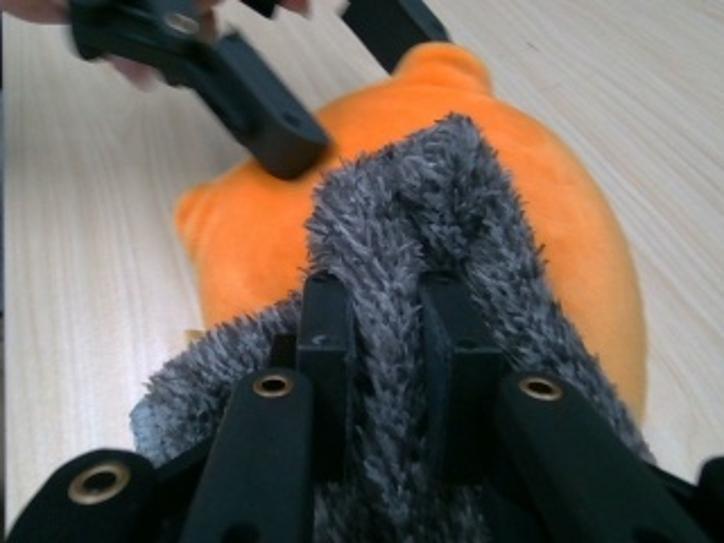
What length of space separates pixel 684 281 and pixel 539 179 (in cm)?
17.0

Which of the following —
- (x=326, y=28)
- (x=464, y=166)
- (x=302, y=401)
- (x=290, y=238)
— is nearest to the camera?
(x=302, y=401)

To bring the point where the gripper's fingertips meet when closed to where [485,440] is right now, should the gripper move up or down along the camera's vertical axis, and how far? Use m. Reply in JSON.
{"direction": "down", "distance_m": 0.018}

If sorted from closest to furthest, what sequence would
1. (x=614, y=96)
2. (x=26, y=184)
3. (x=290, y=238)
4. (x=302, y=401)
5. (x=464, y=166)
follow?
(x=302, y=401)
(x=464, y=166)
(x=290, y=238)
(x=26, y=184)
(x=614, y=96)

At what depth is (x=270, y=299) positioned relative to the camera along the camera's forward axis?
4.03 inches

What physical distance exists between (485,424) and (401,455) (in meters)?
0.01

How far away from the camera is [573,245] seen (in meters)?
0.10

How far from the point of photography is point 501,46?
34.5cm

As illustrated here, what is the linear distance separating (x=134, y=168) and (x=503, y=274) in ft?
0.80

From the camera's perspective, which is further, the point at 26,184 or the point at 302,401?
the point at 26,184

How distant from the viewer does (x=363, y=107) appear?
12.4cm

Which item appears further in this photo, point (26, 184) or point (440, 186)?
point (26, 184)

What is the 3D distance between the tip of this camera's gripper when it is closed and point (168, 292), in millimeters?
142

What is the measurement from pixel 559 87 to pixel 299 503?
0.33 meters

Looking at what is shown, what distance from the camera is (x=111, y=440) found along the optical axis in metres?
0.18

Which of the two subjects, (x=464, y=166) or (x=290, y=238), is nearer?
(x=464, y=166)

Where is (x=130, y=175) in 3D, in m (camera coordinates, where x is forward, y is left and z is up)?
(0.264, 0.129, 0.053)

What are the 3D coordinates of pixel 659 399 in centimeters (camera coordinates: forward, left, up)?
(20.2, -11.7, -5.1)

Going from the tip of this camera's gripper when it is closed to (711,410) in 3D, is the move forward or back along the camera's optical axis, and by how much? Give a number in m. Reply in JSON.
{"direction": "forward", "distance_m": 0.088}

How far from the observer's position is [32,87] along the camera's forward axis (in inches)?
12.11

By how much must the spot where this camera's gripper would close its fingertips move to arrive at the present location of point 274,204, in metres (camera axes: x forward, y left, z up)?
(0.002, 0.021, 0.022)

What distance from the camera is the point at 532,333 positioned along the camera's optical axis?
8.6cm

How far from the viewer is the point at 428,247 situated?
0.287ft

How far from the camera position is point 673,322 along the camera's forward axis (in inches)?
8.78

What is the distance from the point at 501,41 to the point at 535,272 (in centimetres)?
31.5

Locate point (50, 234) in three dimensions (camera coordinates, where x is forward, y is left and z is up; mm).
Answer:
(239, 159, 19)

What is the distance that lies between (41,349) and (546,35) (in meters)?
0.37
